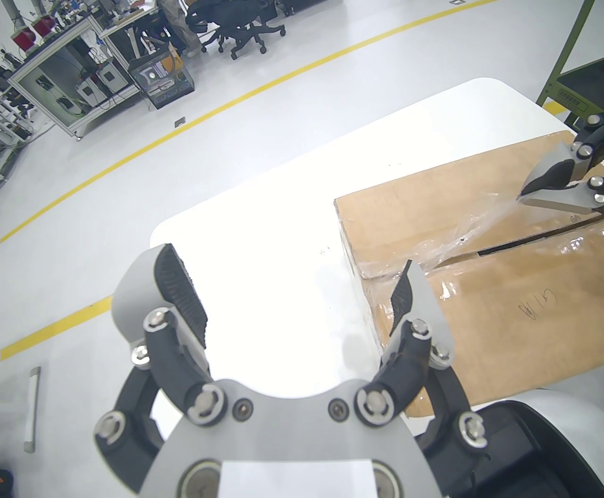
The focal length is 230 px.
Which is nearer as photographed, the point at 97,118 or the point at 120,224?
the point at 120,224

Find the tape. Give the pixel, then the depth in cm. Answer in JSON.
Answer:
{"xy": [476, 226], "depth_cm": 23.3}

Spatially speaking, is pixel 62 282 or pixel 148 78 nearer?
pixel 62 282

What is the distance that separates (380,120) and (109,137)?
306.2 centimetres

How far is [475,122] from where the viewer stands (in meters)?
0.49

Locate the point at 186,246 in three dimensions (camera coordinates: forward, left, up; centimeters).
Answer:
(55.1, 26.4, 1.2)

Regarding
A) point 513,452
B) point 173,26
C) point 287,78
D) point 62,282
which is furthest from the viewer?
point 173,26

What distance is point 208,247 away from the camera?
20.90 inches

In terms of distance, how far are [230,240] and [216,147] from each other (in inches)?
61.35

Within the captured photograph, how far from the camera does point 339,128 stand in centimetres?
152.0

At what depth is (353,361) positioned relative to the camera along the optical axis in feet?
1.16

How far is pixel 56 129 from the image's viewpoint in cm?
306.2

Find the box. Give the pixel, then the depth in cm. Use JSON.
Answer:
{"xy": [495, 320], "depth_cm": 19.2}

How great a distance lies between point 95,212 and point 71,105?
1722 mm

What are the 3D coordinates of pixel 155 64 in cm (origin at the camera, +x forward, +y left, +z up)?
(211.0, 138.2, 186.2)

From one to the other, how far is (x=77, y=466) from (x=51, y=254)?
1600 mm

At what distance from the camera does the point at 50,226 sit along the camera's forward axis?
76.35 inches

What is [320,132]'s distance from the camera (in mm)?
1550

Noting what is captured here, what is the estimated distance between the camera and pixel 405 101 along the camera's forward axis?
58.68 inches
